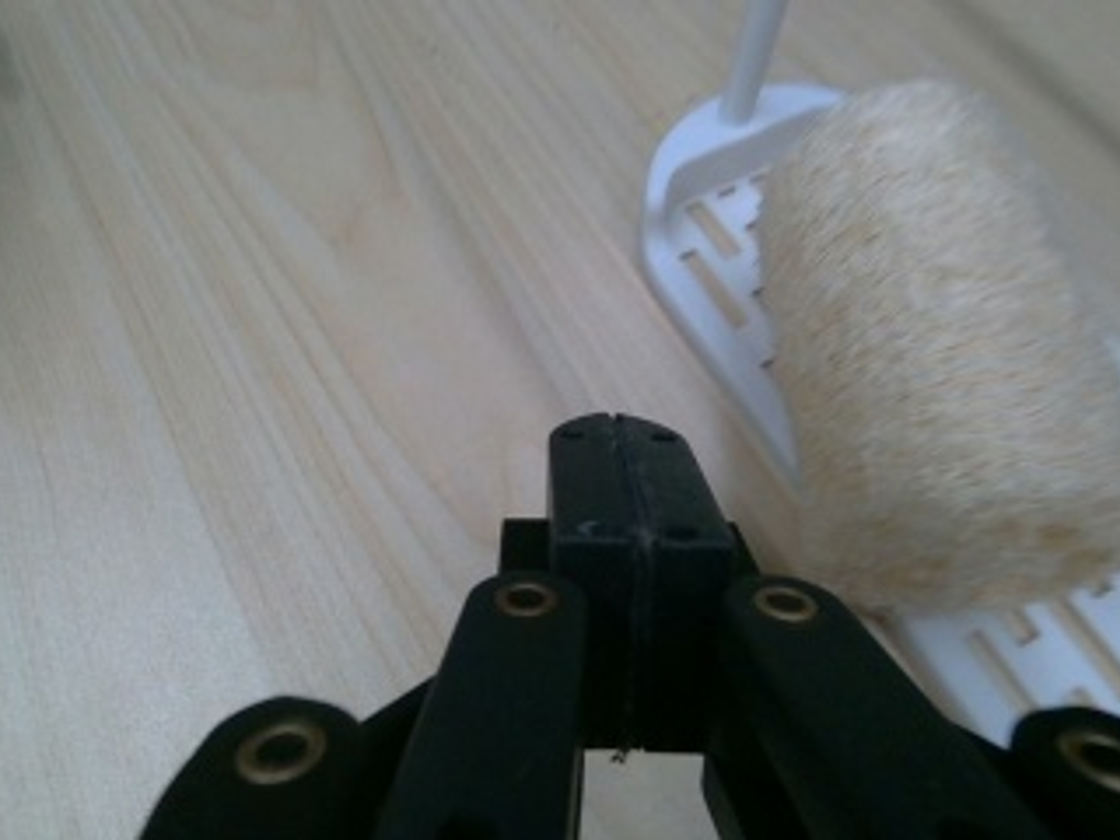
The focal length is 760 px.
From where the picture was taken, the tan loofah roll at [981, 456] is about 0.102 m away.
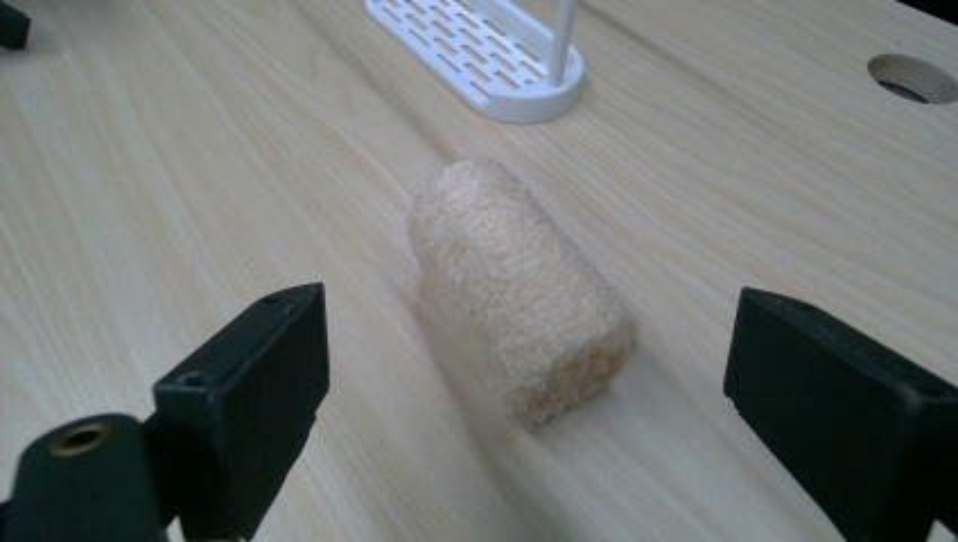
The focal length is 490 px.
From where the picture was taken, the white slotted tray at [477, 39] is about 0.293 m away.
